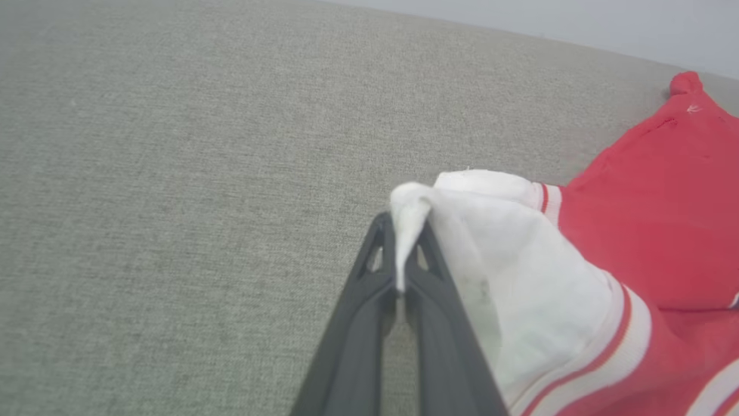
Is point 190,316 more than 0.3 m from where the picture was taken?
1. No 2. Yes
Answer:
1
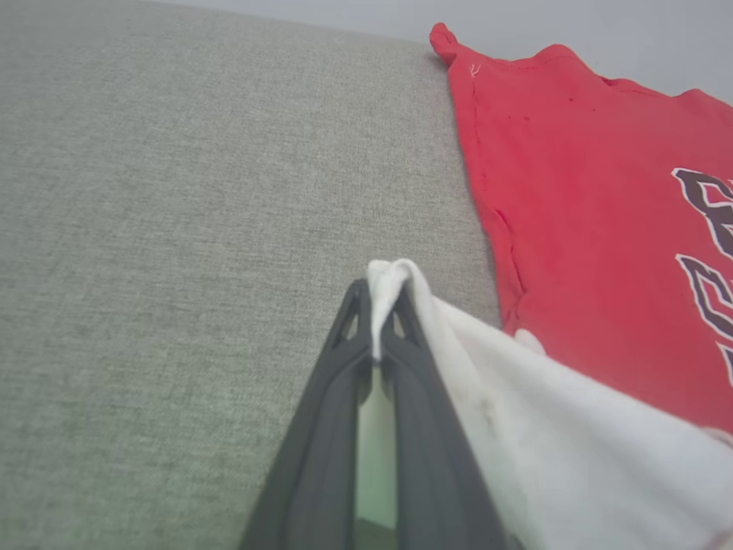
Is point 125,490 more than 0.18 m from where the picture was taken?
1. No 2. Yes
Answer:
1
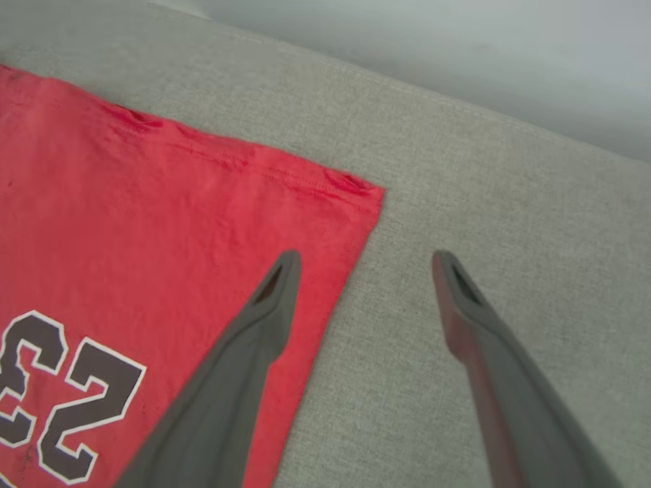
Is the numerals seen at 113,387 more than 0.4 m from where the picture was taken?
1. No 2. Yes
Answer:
1
